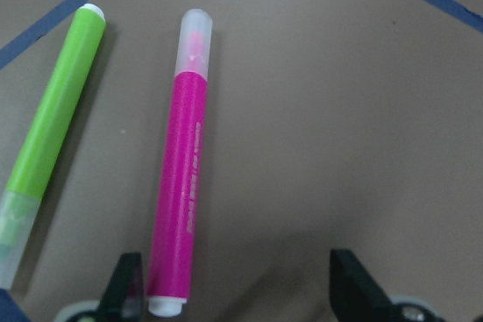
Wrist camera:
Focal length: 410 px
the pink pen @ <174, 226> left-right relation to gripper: left
